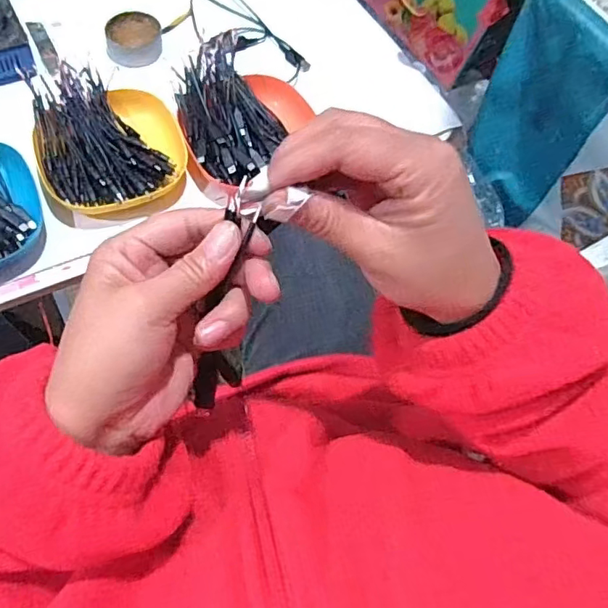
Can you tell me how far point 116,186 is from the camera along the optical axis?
469 millimetres

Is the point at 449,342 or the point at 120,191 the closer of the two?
the point at 449,342

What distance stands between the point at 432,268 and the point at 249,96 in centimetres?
36.5

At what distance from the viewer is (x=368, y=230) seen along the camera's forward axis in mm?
249

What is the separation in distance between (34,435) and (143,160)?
0.333m

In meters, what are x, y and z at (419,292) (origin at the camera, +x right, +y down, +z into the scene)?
(0.051, -0.007, 0.258)

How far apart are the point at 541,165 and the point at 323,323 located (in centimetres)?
53.8

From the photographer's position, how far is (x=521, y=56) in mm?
789

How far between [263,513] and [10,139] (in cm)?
40.0

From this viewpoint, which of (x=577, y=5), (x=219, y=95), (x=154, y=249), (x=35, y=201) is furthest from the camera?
(x=577, y=5)

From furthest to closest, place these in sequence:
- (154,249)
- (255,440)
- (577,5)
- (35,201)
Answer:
(577,5), (35,201), (255,440), (154,249)

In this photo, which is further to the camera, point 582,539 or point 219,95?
point 219,95

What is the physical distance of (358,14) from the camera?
2.145 feet

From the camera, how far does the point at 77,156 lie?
1.550 ft

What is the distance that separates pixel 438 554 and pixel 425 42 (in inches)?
38.91

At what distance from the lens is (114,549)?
23.5cm

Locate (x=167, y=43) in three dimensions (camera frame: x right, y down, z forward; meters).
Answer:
(-0.159, -0.306, 0.588)

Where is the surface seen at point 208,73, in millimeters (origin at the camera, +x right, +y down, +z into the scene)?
(-98, -236, 522)

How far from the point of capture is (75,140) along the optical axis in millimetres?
476

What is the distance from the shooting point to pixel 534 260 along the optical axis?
287mm

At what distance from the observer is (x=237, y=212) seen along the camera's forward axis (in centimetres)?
24.8
